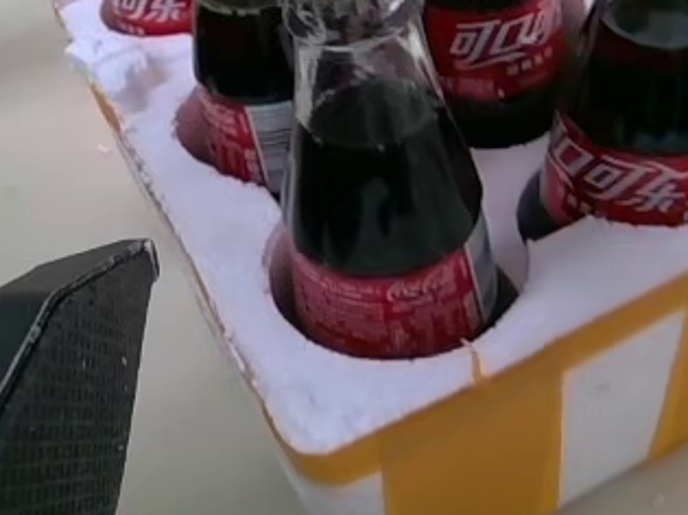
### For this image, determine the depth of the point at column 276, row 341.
8.0 inches

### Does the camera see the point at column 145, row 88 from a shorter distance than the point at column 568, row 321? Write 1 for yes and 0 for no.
0

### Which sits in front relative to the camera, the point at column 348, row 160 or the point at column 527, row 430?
the point at column 348, row 160

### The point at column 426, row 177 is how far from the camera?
7.0 inches

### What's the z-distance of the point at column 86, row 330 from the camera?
3.1 inches

